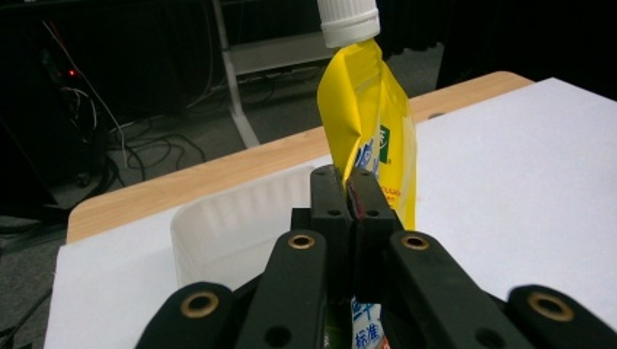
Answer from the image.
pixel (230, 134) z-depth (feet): 5.3
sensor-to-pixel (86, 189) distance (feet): 4.4
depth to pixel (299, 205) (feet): 0.9
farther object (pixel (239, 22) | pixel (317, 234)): pixel (239, 22)
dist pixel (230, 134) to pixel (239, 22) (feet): 1.8
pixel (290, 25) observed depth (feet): 5.3
